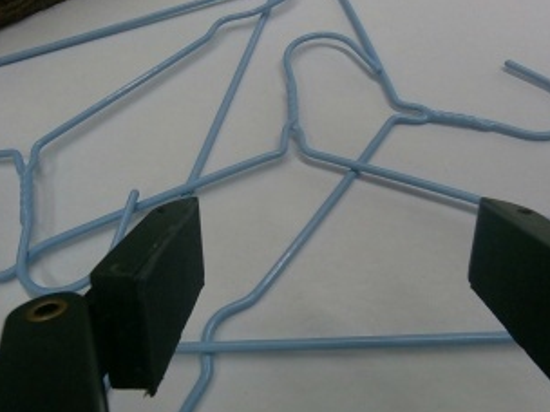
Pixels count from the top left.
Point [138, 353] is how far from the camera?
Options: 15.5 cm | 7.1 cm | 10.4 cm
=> 7.1 cm
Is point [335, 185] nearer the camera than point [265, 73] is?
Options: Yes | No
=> Yes
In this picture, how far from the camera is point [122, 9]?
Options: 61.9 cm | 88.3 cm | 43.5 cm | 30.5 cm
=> 30.5 cm
